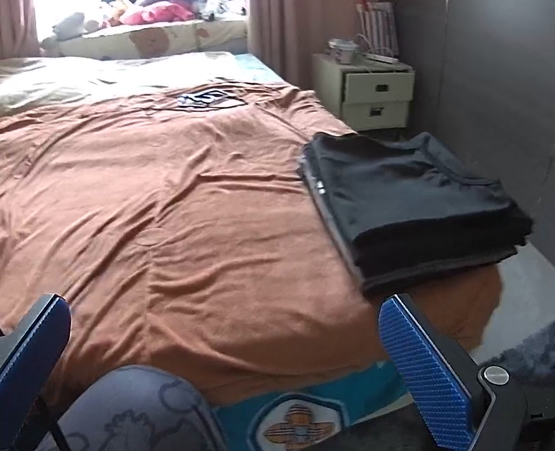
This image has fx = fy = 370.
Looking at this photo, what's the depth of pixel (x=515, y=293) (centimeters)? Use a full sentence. In camera coordinates, pixel (x=515, y=293) has a depth of 109.1 centimeters.
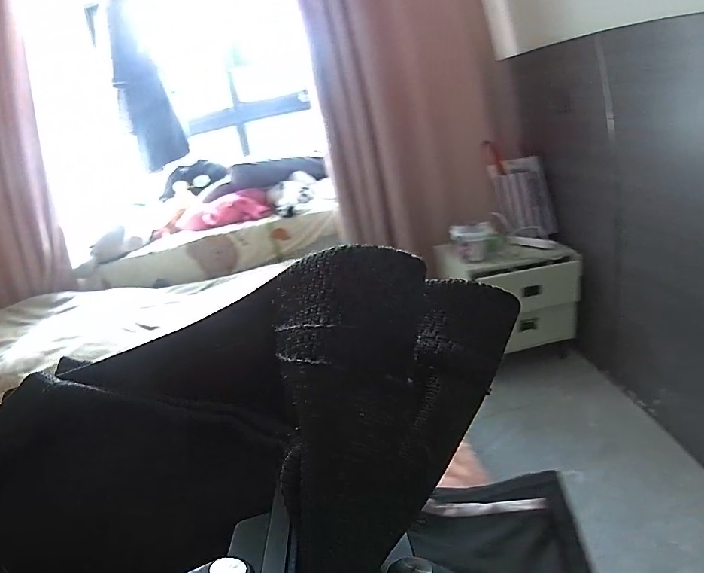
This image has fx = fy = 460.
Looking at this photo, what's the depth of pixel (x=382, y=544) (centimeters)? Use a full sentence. In camera coordinates, pixel (x=382, y=544) has a depth of 8.3 centimeters.
